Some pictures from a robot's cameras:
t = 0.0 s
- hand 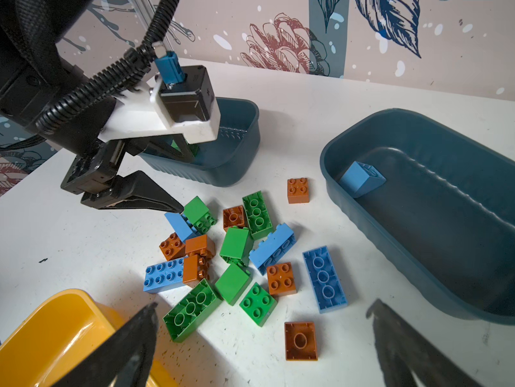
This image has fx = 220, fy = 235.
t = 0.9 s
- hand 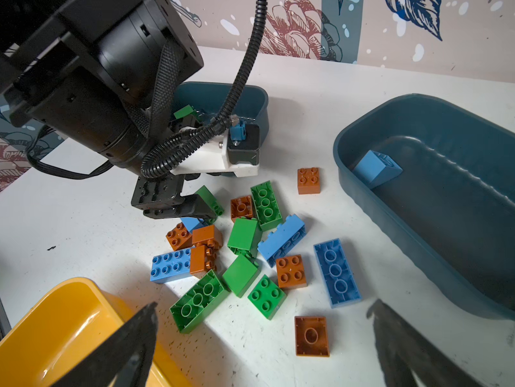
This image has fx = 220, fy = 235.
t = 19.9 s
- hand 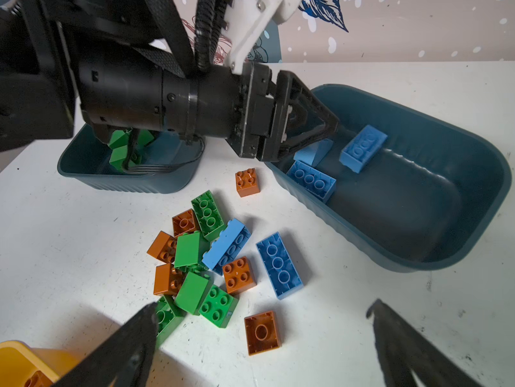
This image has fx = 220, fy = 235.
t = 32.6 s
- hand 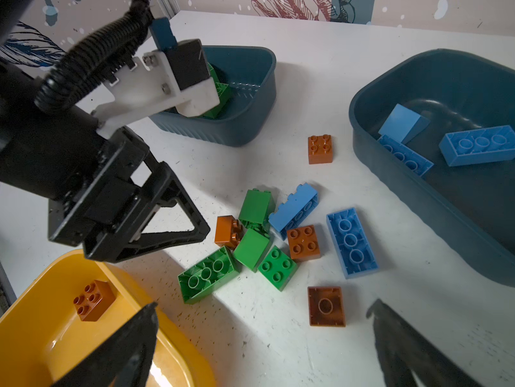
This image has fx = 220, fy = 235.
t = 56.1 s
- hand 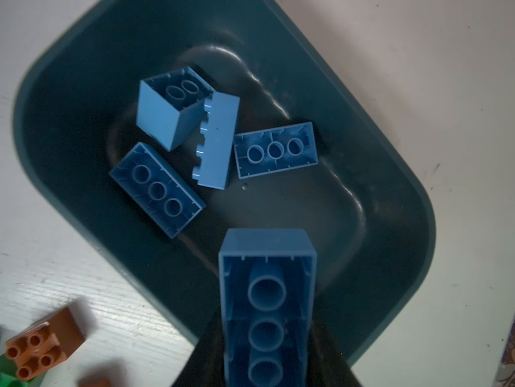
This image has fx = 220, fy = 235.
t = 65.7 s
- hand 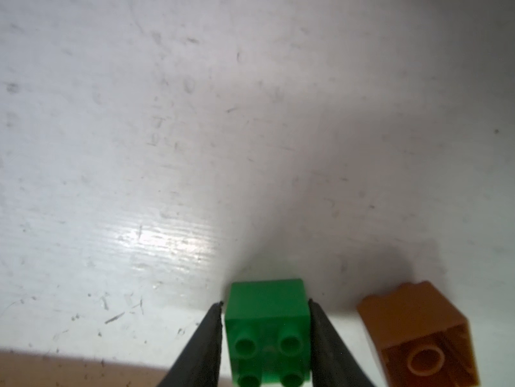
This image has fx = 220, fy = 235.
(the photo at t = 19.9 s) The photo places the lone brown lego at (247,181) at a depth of 33 centimetres.
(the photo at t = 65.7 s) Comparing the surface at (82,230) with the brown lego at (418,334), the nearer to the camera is the brown lego at (418,334).
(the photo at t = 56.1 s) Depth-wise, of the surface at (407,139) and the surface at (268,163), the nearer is the surface at (268,163).
